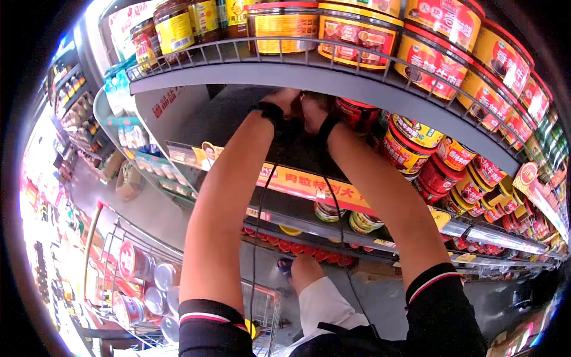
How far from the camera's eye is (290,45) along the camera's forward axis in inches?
6.93

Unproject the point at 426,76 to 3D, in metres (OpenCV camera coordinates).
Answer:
(0.147, -0.132, 0.151)

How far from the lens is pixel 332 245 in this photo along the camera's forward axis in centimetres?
84.3

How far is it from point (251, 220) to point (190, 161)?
503 millimetres

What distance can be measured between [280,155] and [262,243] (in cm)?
77.3

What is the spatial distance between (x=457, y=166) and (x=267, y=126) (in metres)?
0.366

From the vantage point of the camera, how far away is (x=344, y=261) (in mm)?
876

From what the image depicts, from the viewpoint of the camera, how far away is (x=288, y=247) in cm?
94.5

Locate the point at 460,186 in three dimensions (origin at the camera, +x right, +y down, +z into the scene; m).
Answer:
(0.359, -0.001, 0.304)

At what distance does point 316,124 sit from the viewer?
0.328m

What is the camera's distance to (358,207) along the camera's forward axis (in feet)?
1.238

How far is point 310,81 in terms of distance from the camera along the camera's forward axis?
18.5 cm

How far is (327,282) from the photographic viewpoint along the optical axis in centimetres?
65.0

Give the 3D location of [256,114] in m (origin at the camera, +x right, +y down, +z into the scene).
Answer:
(-0.078, -0.120, 0.279)

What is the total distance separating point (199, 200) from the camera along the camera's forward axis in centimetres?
19.3
